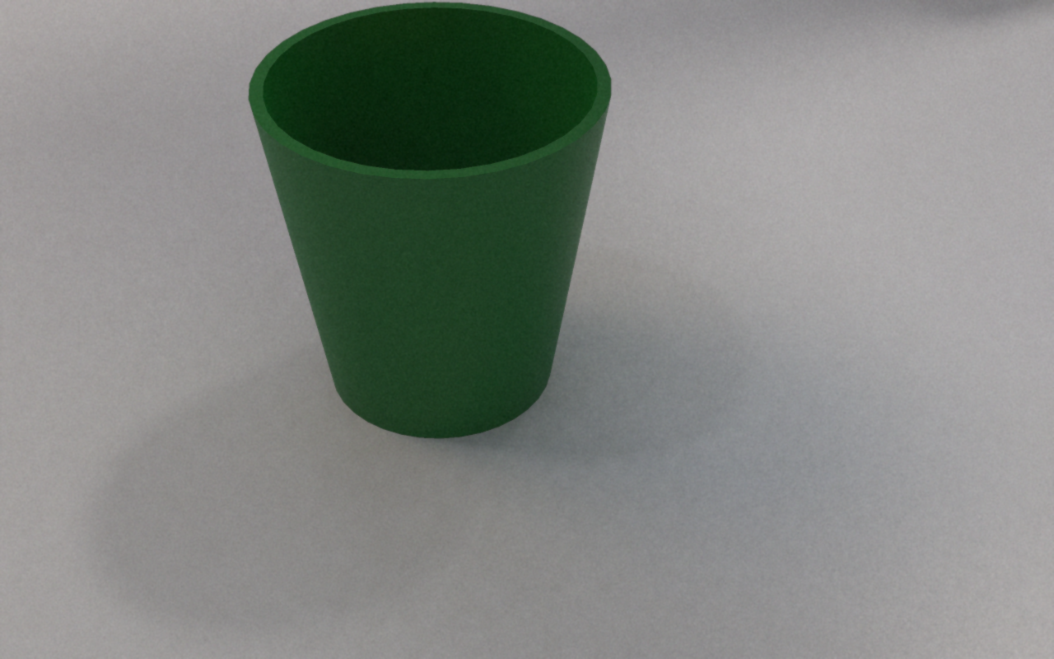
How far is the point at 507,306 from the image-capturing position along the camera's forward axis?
0.308 metres

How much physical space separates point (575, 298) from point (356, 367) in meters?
0.075

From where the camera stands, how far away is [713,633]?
0.289m

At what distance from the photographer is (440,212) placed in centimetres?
28.3

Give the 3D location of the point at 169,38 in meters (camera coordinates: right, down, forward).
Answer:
(-0.122, -0.099, 0.491)

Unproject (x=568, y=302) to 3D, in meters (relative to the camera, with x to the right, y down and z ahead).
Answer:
(0.011, -0.007, 0.375)

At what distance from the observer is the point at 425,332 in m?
0.308

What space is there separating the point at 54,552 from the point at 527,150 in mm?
140

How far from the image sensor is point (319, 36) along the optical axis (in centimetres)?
32.5

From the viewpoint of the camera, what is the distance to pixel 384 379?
322 mm

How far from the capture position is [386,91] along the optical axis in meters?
0.342

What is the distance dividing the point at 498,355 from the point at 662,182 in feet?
0.403

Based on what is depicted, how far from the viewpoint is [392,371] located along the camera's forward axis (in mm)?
319

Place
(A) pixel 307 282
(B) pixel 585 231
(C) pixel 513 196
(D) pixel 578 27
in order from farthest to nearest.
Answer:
(D) pixel 578 27 > (B) pixel 585 231 > (A) pixel 307 282 > (C) pixel 513 196

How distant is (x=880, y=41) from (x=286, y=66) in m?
0.250

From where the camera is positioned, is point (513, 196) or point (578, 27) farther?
point (578, 27)

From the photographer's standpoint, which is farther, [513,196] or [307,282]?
[307,282]

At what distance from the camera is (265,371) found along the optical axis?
1.157ft

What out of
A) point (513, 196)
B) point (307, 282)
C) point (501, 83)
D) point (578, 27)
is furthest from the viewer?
point (578, 27)

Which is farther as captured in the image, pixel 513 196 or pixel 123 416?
pixel 123 416

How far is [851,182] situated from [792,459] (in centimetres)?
12.3

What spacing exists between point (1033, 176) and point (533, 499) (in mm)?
201

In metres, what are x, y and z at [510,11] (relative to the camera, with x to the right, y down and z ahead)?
(-0.004, -0.074, 0.333)
